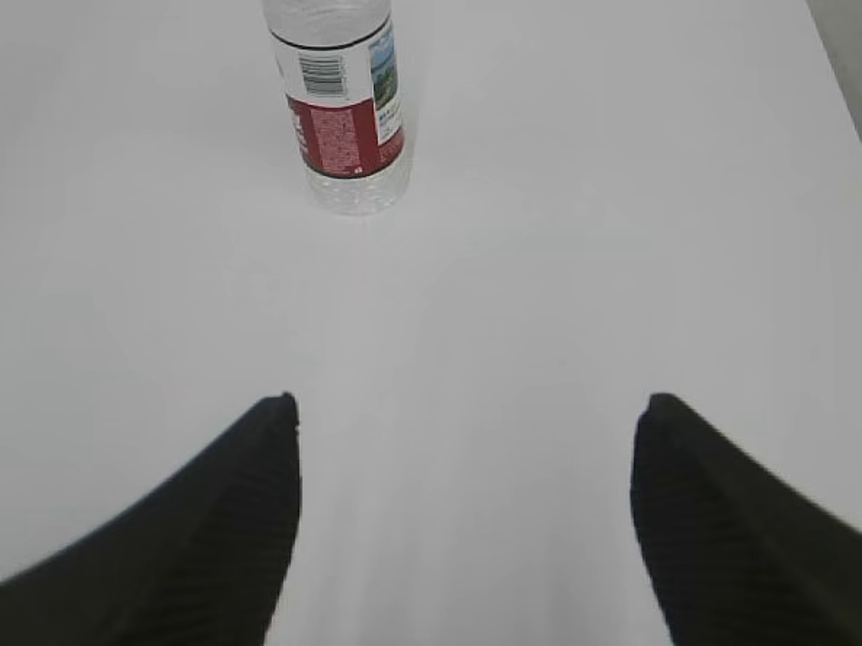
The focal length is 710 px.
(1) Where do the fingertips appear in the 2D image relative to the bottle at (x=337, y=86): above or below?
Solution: Below.
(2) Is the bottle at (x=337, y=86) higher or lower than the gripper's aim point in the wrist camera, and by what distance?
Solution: Up 8 millimeters.
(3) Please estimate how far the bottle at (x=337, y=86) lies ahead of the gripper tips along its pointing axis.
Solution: Around 270 millimeters.
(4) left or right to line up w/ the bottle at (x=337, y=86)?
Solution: Left.
